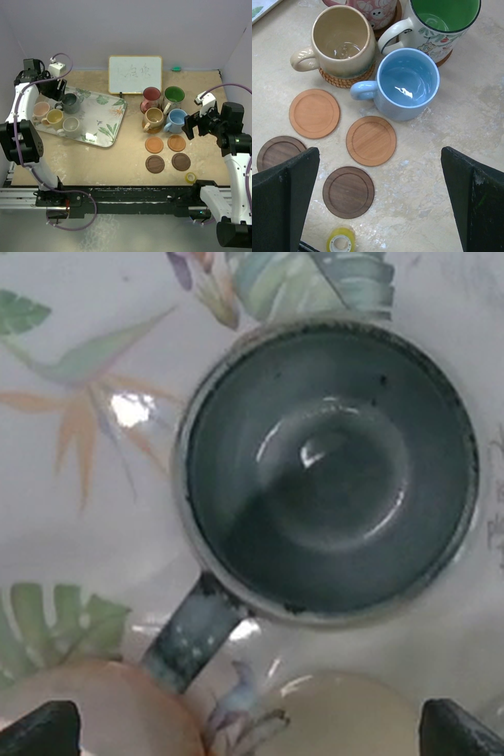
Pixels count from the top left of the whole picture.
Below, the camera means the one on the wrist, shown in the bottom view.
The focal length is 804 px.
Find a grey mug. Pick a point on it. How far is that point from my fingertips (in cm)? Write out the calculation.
Where the fingertips would meet: at (247, 720), depth ≈ 14.8 cm
Grey mug: at (328, 470), depth ≈ 28.7 cm
Ahead = object depth - fingertip depth = 28.7 - 14.8 = 13.9 cm
Right of the fingertips ≈ 2.1 cm
Down from the fingertips ≈ -6.6 cm
Total distance = √(ahead² + right² + down²) = √(13.9² + 2.1² + (-6.6)²) = 15.5 cm
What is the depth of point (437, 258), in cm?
28.4
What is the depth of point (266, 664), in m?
0.307
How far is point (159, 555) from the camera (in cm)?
30.5
